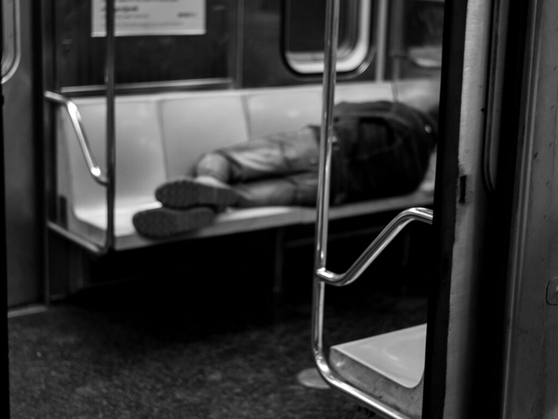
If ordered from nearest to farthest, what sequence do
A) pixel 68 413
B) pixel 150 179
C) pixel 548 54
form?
pixel 548 54, pixel 68 413, pixel 150 179

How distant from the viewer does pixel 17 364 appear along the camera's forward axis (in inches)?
192

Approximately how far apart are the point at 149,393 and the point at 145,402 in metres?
0.09

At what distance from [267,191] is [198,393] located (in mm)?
1591

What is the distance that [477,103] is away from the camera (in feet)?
8.01

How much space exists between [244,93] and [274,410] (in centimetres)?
249

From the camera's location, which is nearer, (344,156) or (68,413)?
(68,413)

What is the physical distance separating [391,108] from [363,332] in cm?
153

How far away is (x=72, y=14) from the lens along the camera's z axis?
5548 millimetres

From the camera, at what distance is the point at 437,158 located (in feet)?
8.26

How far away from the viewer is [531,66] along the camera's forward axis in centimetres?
240

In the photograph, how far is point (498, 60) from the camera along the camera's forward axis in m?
2.43

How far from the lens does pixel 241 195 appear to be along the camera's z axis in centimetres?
573

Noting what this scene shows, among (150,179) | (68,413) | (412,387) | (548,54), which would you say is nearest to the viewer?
(548,54)

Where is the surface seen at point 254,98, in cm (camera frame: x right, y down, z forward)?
(-15, -69, 640)

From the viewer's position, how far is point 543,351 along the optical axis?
261 centimetres

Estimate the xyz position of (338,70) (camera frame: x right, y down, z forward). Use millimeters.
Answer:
(398, -929, 6909)

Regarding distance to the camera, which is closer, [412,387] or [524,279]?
[524,279]

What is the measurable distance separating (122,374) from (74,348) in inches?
17.3

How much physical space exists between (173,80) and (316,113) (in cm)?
101

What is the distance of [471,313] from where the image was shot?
8.45ft

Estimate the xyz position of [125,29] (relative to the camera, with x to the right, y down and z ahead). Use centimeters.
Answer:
(-87, -102, 584)
